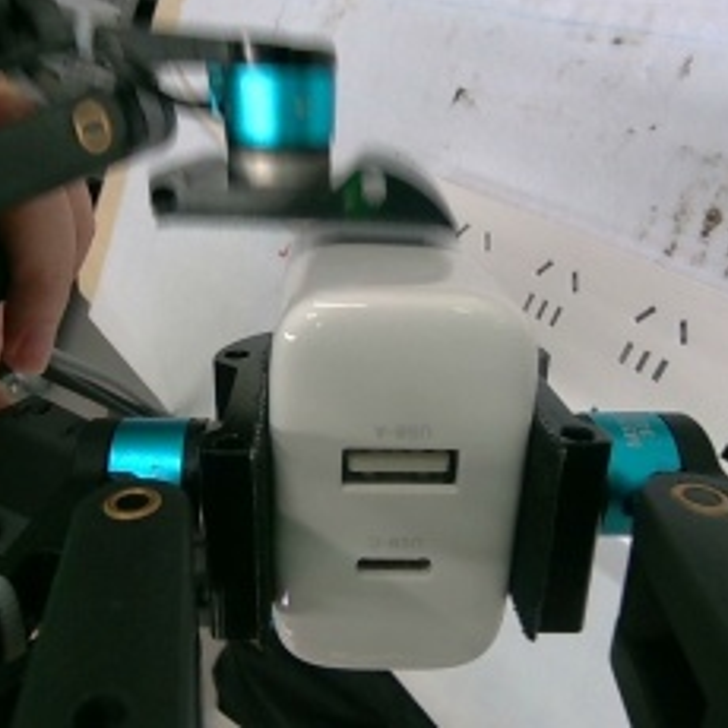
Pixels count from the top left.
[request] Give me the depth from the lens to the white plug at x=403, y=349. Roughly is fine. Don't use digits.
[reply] three inches
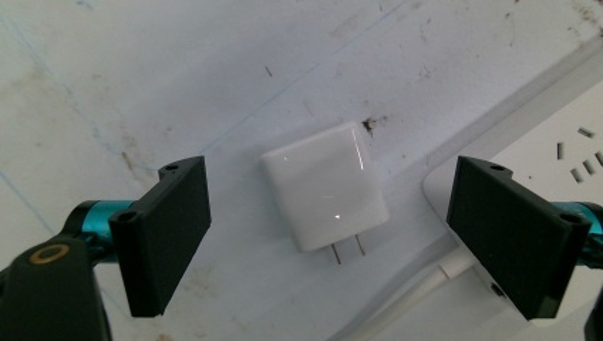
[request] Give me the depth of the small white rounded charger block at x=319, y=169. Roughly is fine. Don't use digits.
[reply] five inches
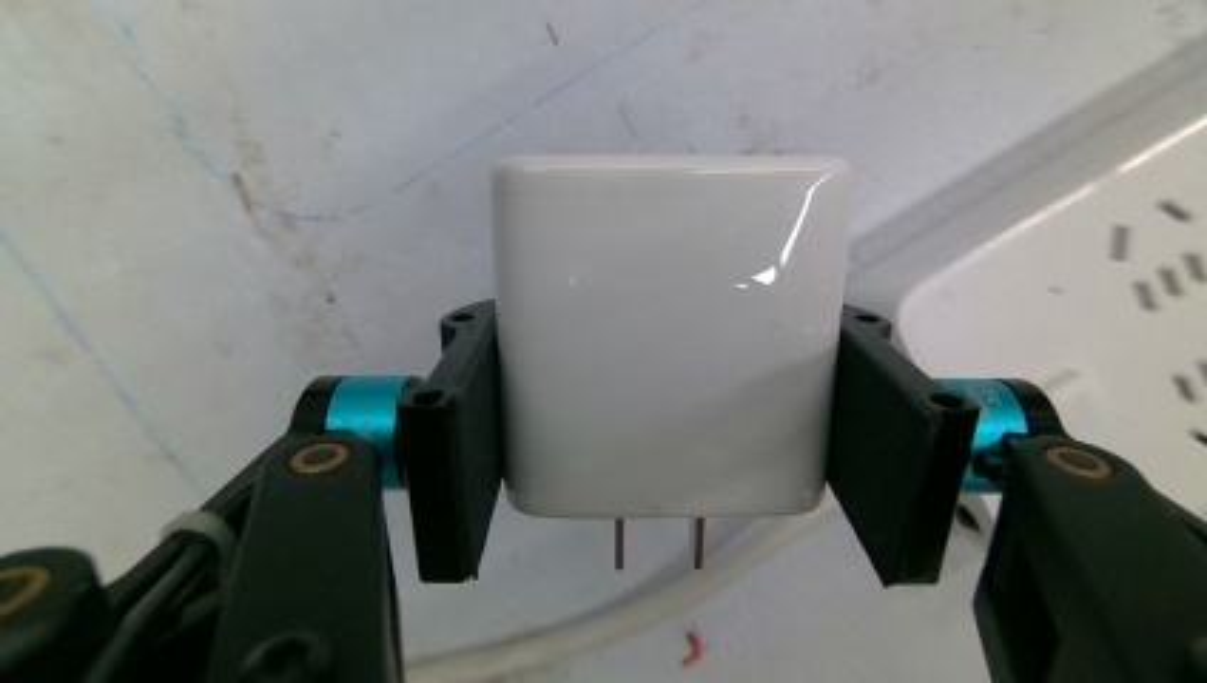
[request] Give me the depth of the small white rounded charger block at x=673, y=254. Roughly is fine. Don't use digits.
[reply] four inches
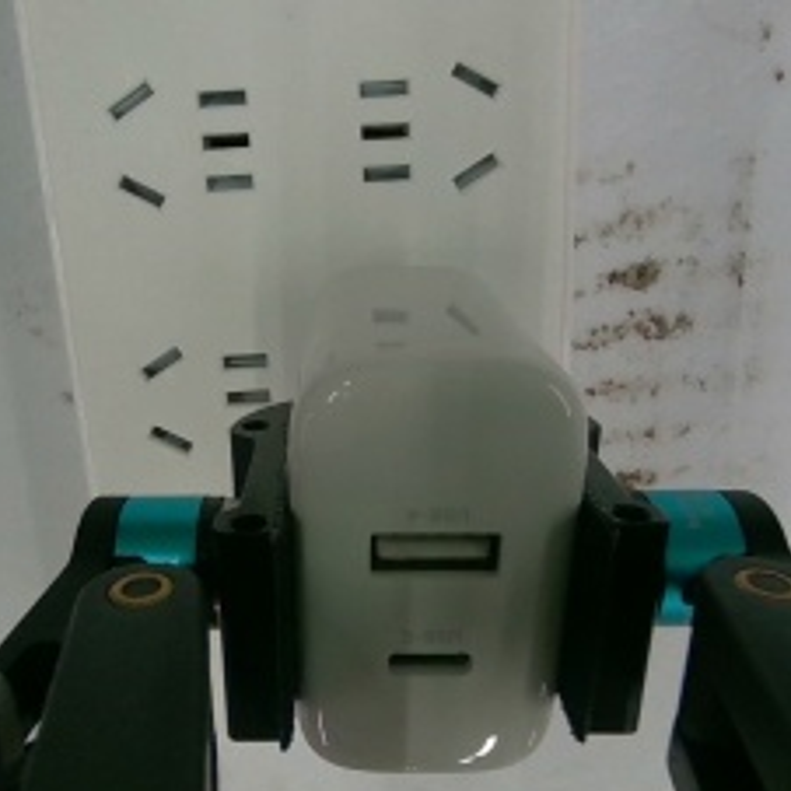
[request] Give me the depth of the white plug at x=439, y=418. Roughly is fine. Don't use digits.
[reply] three inches
